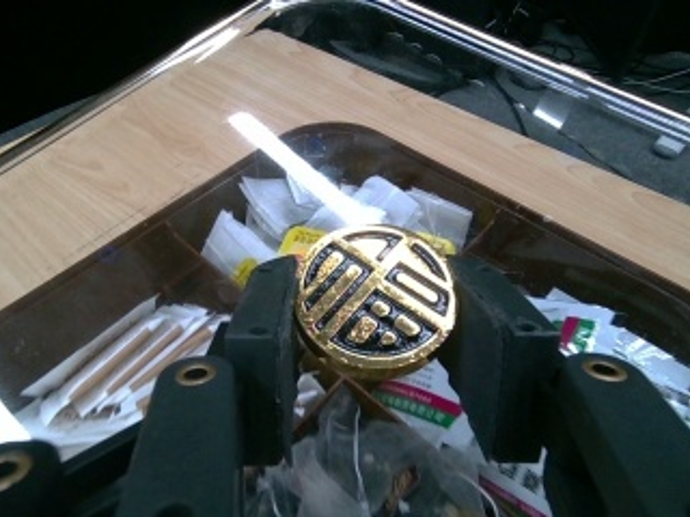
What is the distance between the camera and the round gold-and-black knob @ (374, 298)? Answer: 94 mm
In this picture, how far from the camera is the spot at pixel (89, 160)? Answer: 359 mm
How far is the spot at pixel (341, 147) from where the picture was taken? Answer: 289 mm
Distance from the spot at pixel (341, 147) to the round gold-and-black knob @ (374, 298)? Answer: 210 mm
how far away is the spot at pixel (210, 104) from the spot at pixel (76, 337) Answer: 262 mm
